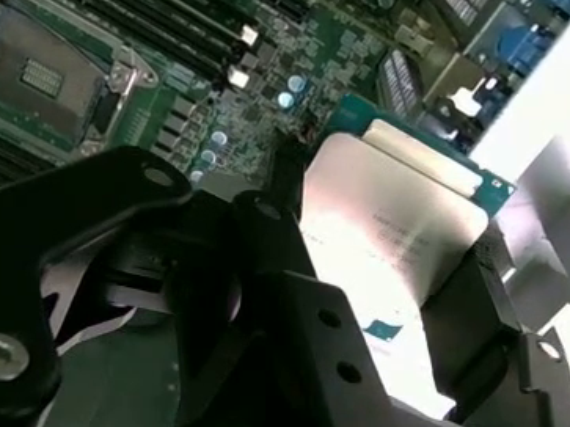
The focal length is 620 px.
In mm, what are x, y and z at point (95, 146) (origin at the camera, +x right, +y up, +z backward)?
(-100, 35, -338)

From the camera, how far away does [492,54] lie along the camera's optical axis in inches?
7.81

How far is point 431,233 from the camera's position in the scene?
144 mm

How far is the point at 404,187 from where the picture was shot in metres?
0.141

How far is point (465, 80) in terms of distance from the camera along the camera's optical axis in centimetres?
20.3

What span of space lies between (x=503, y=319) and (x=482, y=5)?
124 millimetres

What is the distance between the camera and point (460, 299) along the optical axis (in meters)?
0.139

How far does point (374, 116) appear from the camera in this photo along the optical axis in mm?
143

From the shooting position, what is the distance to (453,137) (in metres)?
0.211

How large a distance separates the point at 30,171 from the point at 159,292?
0.894ft

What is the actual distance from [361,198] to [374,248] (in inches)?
0.50

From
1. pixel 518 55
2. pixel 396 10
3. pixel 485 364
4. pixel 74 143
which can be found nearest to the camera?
pixel 485 364

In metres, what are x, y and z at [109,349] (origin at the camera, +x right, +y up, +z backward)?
(-0.093, -0.072, -0.329)

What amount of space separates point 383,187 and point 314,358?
0.228ft

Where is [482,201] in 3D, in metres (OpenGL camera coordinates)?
(0.047, 0.003, -0.147)

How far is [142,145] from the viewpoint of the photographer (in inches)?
13.27

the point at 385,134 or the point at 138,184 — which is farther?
the point at 385,134

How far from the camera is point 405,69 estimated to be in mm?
257

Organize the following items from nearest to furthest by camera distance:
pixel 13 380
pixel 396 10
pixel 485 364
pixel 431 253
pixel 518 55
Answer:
pixel 13 380
pixel 485 364
pixel 431 253
pixel 518 55
pixel 396 10

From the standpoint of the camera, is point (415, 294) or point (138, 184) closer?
point (138, 184)

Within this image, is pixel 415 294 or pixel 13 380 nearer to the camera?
pixel 13 380

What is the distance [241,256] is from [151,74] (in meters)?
0.236

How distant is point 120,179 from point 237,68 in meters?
0.203
